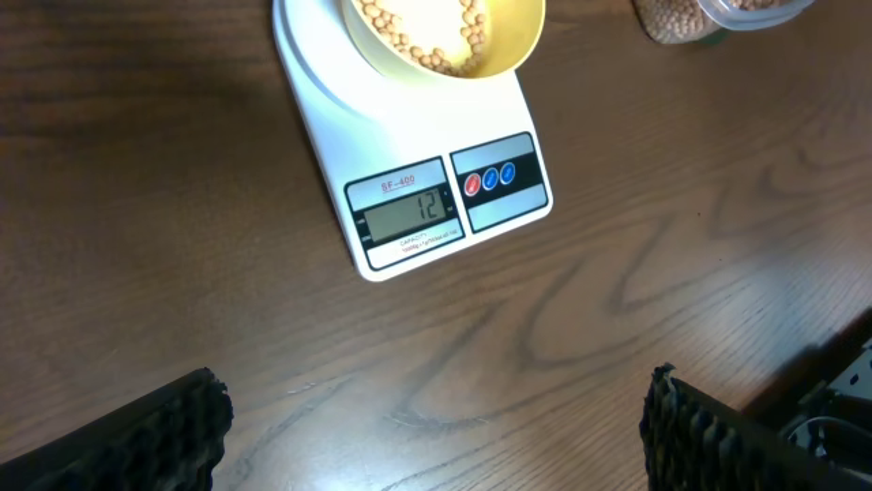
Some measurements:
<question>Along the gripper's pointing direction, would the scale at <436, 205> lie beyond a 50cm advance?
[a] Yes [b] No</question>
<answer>b</answer>
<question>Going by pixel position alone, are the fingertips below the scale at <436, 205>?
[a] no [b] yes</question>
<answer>b</answer>
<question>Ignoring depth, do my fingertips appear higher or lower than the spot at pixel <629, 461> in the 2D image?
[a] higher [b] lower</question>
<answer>a</answer>
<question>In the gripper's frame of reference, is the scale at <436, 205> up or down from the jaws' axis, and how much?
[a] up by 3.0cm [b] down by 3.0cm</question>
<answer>b</answer>
